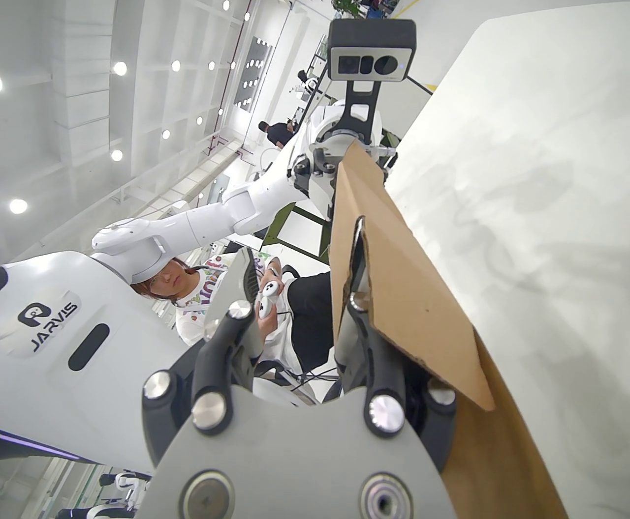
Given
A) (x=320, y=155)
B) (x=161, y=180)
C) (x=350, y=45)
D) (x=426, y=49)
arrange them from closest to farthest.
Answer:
(x=350, y=45)
(x=320, y=155)
(x=426, y=49)
(x=161, y=180)

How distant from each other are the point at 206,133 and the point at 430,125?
733.5 cm

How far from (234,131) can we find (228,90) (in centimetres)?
106.3

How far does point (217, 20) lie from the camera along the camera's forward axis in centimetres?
481.5

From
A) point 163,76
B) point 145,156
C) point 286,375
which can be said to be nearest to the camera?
point 286,375

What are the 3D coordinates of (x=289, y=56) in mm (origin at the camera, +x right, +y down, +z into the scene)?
(-401, -4828, 5491)

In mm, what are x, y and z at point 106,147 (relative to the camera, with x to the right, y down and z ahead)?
(-3782, -1992, 4205)

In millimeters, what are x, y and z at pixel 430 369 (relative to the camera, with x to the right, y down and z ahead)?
(38, 36, 68)

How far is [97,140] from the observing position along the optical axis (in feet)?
13.055

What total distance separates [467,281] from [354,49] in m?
0.261

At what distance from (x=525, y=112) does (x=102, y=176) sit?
6.036m

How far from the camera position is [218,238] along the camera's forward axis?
529mm

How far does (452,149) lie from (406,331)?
0.417 m

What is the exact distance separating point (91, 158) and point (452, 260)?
5.769 meters

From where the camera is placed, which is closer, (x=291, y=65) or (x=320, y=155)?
(x=320, y=155)

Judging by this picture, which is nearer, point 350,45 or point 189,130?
point 350,45

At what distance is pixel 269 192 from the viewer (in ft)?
1.500

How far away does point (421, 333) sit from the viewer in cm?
7.5

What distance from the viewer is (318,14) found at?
195.07 inches

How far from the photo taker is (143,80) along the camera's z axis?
4.117m

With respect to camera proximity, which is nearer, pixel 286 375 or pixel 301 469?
pixel 301 469

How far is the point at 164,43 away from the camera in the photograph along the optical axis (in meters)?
4.052

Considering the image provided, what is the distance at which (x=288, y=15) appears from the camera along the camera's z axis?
5.095m
